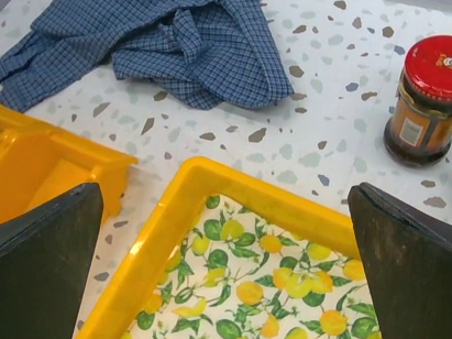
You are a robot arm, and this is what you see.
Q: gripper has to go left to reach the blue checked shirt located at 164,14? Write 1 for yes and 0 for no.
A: 1
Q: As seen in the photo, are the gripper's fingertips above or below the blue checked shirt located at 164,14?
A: The gripper's fingertips appear below the blue checked shirt located at 164,14 in the photo.
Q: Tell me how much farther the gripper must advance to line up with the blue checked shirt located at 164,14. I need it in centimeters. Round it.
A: That'd be 38 centimeters.
